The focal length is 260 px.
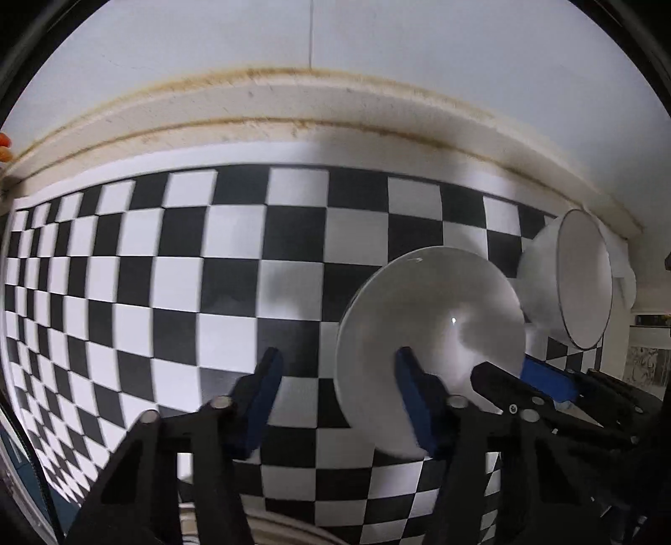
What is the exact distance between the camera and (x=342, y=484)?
161 mm

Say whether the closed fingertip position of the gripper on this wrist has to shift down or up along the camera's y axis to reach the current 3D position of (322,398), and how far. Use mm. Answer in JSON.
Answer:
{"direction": "down", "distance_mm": 45}

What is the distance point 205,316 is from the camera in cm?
16.5

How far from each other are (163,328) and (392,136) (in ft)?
0.793

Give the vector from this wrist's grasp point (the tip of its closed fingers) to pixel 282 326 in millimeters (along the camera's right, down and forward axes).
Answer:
(-37, -6, 39)

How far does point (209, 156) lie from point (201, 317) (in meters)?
0.131

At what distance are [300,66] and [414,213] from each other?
148mm

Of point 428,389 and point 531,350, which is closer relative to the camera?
point 428,389

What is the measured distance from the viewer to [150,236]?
16.5 cm

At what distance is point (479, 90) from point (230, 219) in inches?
9.04

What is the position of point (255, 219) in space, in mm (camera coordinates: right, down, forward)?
(-59, -47, 175)

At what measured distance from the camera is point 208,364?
0.533ft

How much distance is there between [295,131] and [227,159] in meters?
0.060

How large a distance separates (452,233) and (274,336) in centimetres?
15.6

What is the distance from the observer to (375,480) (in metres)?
0.164

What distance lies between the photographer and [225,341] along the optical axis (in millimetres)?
165

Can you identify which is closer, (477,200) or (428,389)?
(428,389)

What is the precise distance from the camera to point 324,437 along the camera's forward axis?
16.4cm

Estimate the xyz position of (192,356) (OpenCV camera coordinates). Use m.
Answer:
(-0.106, 0.053, 0.162)

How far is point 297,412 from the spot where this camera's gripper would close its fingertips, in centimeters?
7.1

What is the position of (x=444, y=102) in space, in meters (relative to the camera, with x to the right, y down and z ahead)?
(0.084, -0.143, 0.150)

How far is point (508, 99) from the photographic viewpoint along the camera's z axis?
0.141 m

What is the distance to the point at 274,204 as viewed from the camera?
0.581 feet

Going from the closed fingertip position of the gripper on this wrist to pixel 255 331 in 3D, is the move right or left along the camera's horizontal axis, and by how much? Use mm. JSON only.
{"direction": "left", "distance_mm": 55}

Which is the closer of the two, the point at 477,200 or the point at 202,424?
the point at 202,424
